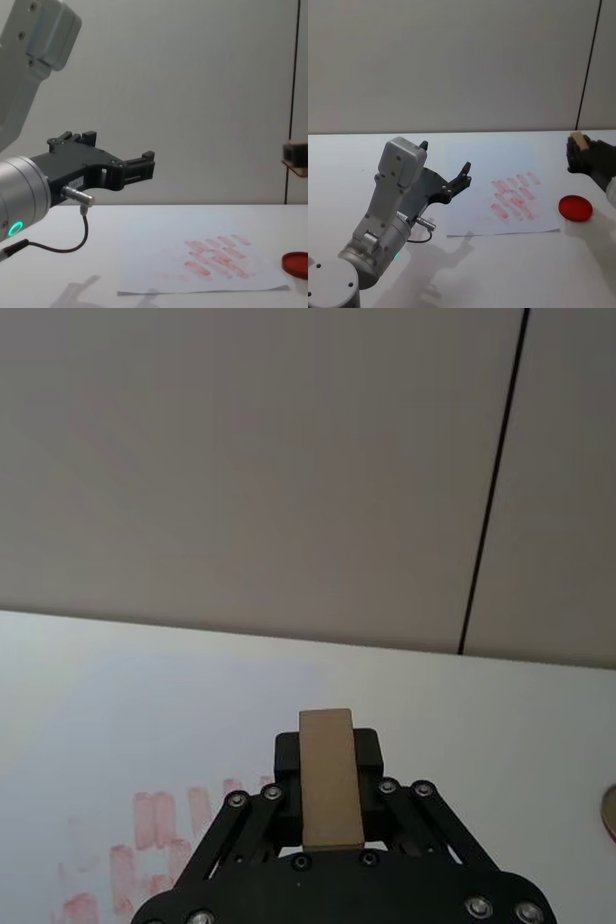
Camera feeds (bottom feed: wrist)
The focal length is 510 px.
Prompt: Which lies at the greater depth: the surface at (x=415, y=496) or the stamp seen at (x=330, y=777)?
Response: the surface at (x=415, y=496)

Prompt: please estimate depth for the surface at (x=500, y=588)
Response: 42.2 cm

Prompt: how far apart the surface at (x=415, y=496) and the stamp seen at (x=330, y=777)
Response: 28.5 cm

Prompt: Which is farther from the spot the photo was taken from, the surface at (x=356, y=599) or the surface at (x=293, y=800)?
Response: the surface at (x=356, y=599)

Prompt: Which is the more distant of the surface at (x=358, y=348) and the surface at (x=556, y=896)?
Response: the surface at (x=358, y=348)

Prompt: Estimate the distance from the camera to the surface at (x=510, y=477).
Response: 36.8 cm

